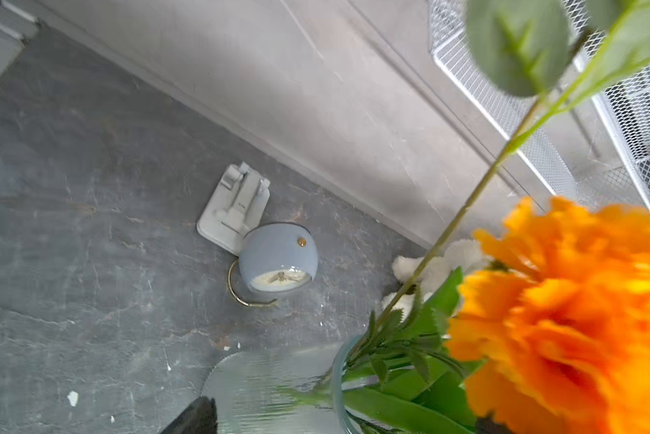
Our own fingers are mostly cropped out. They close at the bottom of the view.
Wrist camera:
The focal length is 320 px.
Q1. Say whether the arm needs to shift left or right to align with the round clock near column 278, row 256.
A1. left

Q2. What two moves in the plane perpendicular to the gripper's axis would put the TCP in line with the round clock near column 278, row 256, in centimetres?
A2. 7.2 centimetres to the left and 8.6 centimetres down

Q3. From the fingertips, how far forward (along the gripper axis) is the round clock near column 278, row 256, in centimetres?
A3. 23.1 centimetres

